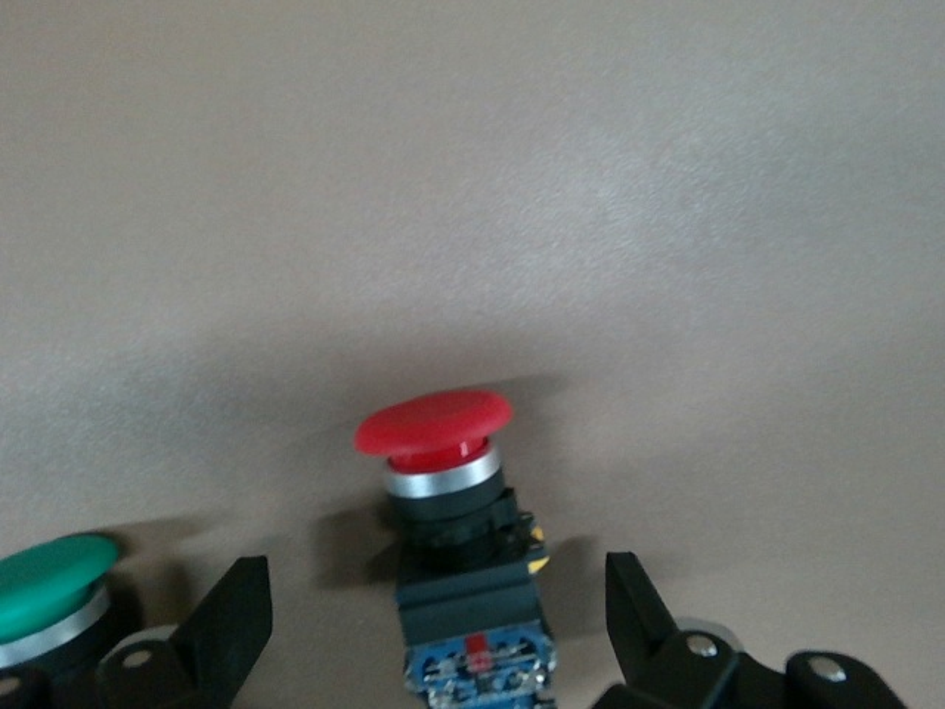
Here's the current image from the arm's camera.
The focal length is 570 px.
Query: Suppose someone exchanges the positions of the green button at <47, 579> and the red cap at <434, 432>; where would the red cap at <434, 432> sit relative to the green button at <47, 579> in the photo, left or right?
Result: Left.
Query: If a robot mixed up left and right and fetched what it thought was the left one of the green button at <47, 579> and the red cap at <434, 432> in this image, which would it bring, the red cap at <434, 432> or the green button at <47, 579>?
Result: The red cap.
